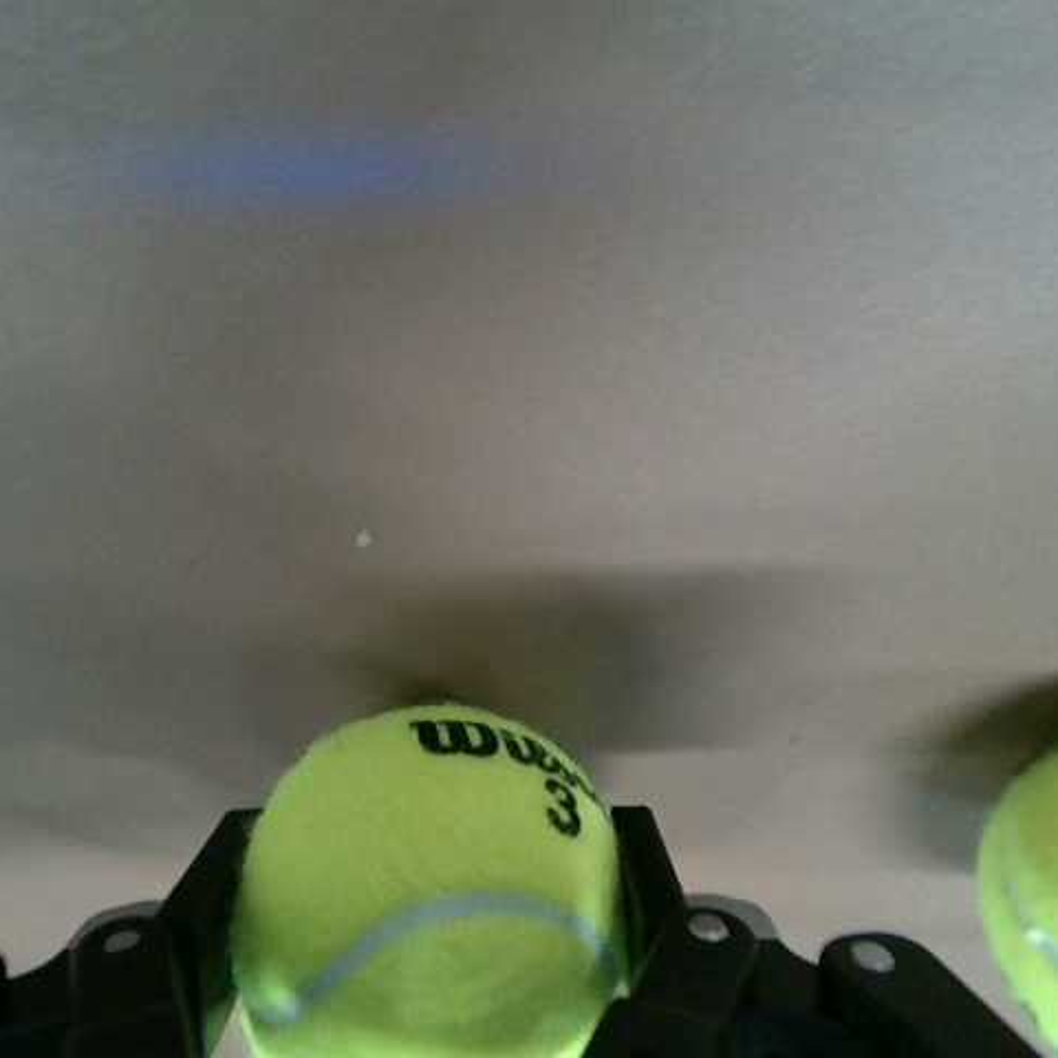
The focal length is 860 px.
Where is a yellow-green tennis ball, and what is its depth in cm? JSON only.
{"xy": [428, 904], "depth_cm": 11.1}
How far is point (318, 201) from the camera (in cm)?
10.3
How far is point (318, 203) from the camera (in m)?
0.103
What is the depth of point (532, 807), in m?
0.122
